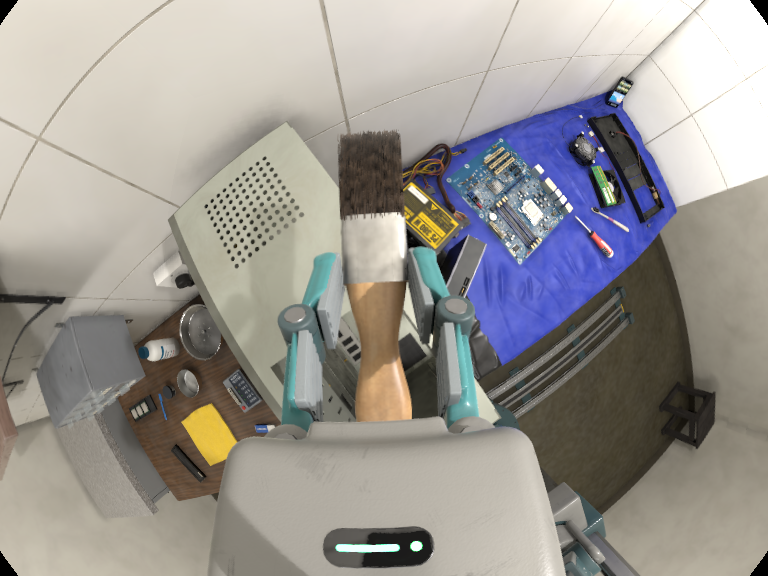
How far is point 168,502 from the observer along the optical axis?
3.050 ft

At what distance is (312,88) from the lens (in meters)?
0.284

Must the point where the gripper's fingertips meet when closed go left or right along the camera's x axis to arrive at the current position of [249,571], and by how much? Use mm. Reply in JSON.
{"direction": "left", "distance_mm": 20}

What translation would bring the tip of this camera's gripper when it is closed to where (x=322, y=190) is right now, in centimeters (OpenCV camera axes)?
(-6.0, -10.1, 14.0)

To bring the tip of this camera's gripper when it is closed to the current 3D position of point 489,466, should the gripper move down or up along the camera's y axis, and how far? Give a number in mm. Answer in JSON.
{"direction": "down", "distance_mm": 36}

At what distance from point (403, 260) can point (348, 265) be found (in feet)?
0.095

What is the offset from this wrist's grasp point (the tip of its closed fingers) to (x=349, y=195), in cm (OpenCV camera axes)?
(-1.5, -5.1, 1.3)

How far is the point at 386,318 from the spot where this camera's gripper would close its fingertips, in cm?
1.9

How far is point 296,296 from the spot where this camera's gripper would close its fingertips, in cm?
15.9

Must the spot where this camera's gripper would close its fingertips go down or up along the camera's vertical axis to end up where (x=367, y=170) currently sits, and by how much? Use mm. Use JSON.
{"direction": "up", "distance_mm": 66}

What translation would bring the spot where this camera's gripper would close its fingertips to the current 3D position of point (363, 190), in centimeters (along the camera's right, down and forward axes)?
(-0.7, -5.3, 1.3)

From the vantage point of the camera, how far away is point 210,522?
109.1cm

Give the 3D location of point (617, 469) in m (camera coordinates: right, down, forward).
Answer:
(1.856, 1.443, 1.336)

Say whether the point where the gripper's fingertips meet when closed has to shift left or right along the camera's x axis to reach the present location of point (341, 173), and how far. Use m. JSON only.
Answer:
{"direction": "left", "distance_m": 0.020}

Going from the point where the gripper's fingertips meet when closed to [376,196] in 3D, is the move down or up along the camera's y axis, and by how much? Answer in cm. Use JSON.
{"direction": "up", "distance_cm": 5.0}

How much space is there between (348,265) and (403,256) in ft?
0.096

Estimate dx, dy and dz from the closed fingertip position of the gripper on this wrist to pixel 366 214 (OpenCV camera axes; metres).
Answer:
(-0.005, -0.038, 0.011)

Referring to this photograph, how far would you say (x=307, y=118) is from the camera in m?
0.336

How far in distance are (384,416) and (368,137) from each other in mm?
161

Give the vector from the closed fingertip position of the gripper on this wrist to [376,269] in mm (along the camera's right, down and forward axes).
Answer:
(0, -9, 8)
